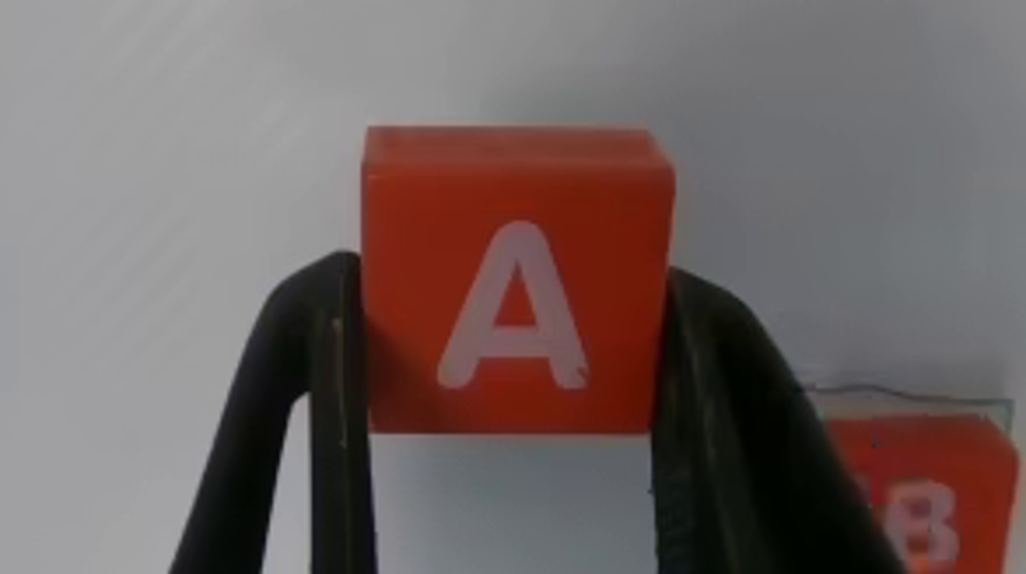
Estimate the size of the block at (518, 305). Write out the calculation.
Physical size ≈ 3.1 cm
Edges: (518, 127), (518, 432)
Apparent size = 432 - 127 = 305 px
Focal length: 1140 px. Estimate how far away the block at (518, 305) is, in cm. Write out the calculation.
Depth = focal length × physical size / apparent size = 1140 × 3.1 / 305 = 11.6 cm
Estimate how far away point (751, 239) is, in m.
0.192
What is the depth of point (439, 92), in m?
0.185
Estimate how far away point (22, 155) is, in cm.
19.1
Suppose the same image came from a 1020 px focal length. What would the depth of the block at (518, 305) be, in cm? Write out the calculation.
Depth = focal length × physical size / apparent size = 1020 × 3.1 / 305 = 10.4 cm
